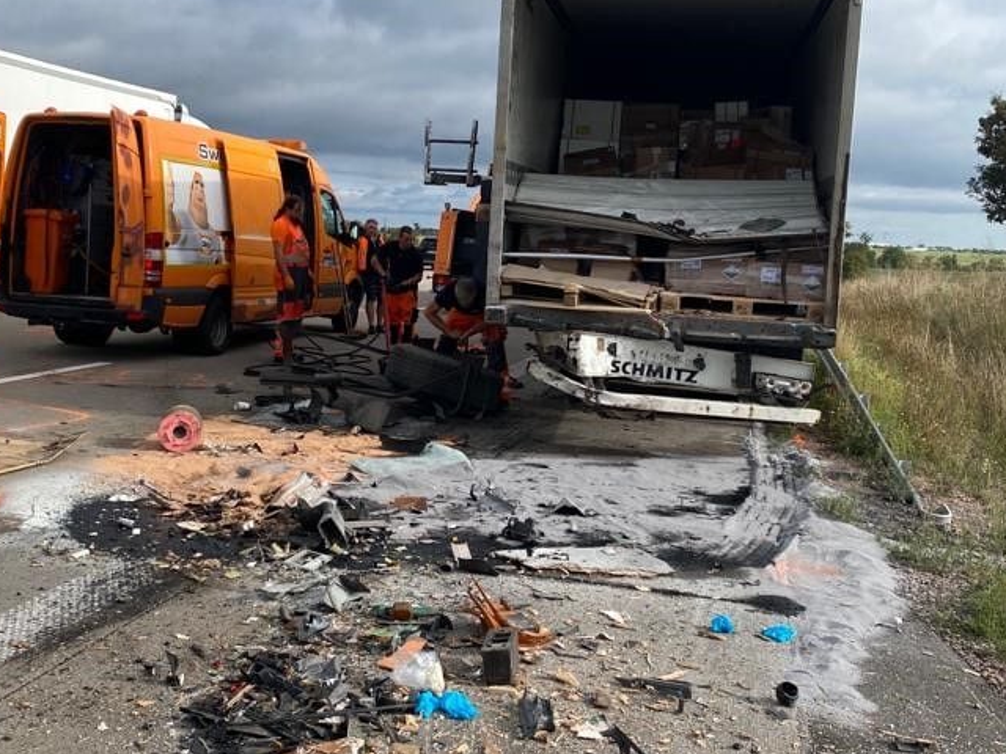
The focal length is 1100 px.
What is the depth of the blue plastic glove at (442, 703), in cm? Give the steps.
Opposite edges: (414, 702), (477, 708)
Actual size: about 21.2 cm
Apparent size = sqrt((477 - 414)^2 + (708 - 702)^2) = 63 px
Depth = focal length * actual size / apparent size = 1100 * 21.2 / 63 = 370.2 cm
